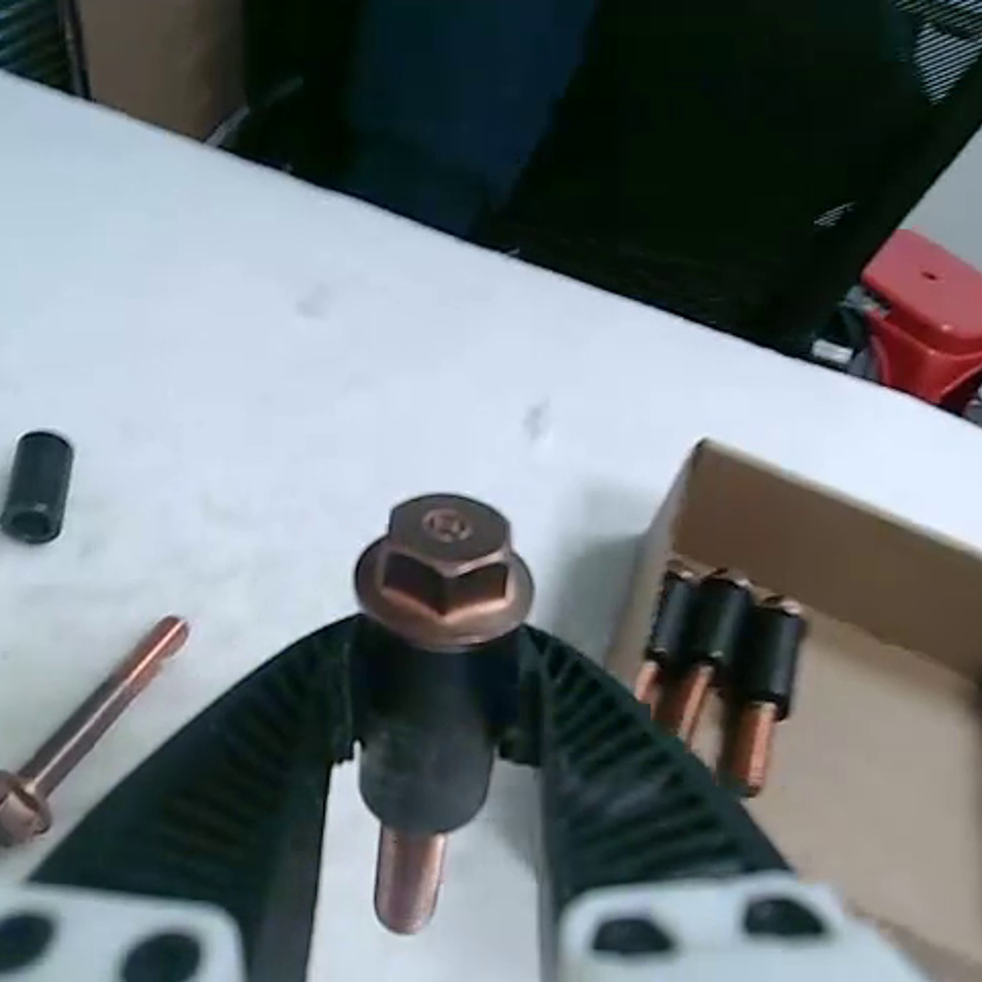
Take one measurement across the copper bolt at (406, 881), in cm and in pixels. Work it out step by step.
Actual span ≈ 1.0 cm
Endpoints: (376, 878), (439, 886)
Span in the image = √((439 − 376)² + (886 − 878)²) = 64 px
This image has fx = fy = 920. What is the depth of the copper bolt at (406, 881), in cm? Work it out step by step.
Depth = focal length × actual span ÷ span in the image = 920 × 1.0 ÷ 64 = 14.4 cm
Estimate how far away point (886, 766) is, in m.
0.301
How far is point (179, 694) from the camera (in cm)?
26.1
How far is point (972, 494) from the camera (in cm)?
43.4
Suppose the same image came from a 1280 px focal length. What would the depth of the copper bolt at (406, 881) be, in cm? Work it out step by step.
Depth = focal length × actual span ÷ span in the image = 1280 × 1.0 ÷ 64 = 20.0 cm
